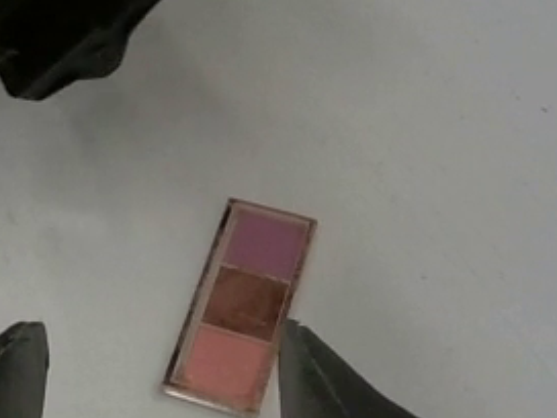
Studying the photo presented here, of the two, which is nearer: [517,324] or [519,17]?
[517,324]

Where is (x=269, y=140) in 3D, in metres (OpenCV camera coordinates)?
(-0.006, -0.036, 0.434)

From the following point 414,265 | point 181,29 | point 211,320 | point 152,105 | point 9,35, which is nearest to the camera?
point 9,35

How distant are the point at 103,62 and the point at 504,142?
8.52 inches

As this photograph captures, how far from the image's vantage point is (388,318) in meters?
0.384

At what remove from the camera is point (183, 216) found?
40.8 cm

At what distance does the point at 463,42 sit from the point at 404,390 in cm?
21.3

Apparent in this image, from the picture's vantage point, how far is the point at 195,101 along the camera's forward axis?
17.57 inches

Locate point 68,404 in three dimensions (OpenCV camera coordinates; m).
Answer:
(-0.096, 0.089, 0.354)

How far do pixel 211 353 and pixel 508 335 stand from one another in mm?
139

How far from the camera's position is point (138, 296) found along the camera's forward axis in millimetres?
384

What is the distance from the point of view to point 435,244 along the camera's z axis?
1.332 feet

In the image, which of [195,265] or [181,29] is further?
[181,29]

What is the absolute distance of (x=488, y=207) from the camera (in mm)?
419

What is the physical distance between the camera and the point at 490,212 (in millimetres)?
417

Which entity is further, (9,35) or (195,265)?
(195,265)

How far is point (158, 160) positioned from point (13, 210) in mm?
80

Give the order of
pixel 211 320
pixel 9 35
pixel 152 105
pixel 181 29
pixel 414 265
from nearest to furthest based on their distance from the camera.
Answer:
pixel 9 35 < pixel 211 320 < pixel 414 265 < pixel 152 105 < pixel 181 29

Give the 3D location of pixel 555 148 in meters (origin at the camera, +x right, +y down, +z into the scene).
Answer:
(0.144, -0.031, 0.439)

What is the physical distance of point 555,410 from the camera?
365 millimetres

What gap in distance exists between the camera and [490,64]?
0.468 metres

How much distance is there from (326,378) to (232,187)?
307mm

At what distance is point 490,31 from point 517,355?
198 millimetres
